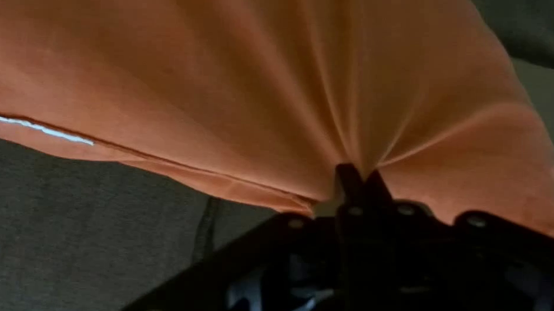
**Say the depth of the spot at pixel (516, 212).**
0.148 m

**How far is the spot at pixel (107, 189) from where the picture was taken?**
0.330 m

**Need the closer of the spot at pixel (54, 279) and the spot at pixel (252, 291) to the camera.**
the spot at pixel (252, 291)

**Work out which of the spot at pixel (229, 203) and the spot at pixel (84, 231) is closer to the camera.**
the spot at pixel (84, 231)

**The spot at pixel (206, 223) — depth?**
0.370 m

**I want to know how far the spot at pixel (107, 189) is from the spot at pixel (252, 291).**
0.258 m

